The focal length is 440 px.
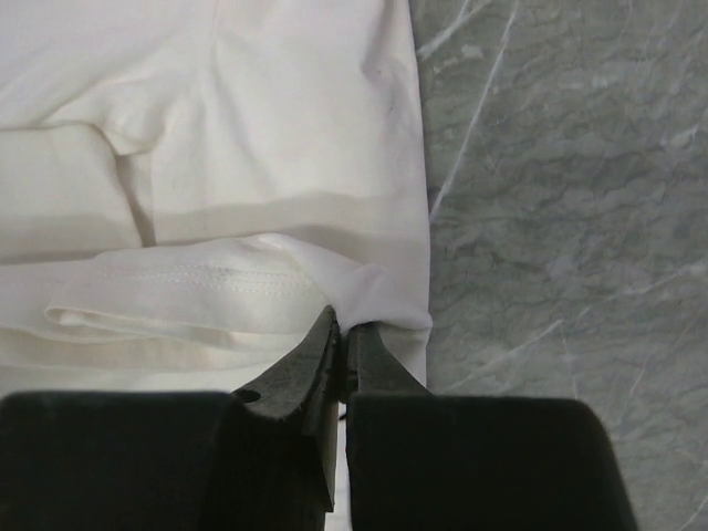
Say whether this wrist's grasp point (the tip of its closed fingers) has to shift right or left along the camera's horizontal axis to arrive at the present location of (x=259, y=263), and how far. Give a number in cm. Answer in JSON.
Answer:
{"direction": "left", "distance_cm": 3.0}

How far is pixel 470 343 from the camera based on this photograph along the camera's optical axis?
21.7 centimetres

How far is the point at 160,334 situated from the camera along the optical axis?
15.3 cm

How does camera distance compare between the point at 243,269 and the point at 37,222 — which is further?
the point at 37,222

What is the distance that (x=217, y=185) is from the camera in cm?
17.8

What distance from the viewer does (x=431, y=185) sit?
19.4cm

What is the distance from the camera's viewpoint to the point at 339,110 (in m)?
0.171

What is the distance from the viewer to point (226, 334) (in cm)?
15.8

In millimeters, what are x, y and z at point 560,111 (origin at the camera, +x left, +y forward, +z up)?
(-86, 189, 66)

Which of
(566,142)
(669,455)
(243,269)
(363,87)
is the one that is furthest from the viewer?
(669,455)

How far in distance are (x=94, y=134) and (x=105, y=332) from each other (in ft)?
0.255

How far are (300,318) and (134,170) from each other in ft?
0.313

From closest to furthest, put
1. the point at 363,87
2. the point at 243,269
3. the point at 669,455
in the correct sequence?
the point at 243,269 → the point at 363,87 → the point at 669,455

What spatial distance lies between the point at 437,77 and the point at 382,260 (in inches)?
3.15

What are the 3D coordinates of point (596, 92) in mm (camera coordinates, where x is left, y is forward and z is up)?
(-102, 187, 74)

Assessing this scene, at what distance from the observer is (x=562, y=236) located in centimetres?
20.5

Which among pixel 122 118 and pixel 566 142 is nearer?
pixel 122 118

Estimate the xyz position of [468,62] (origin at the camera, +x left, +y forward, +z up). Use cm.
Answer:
(-4.4, 18.0, 8.4)

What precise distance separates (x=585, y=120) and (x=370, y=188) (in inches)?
3.99

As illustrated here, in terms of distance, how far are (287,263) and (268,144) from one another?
56 mm

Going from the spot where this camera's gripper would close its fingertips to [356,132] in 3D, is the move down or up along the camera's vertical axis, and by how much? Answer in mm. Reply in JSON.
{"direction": "up", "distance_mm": 71}

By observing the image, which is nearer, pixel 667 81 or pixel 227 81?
pixel 227 81

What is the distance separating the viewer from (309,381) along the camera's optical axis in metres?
0.083

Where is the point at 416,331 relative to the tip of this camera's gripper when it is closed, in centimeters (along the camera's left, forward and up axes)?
(-2.4, 0.2, -0.5)

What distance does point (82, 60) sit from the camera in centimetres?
16.0

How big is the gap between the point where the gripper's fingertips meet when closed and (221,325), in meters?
0.044

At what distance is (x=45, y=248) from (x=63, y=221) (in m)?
0.015
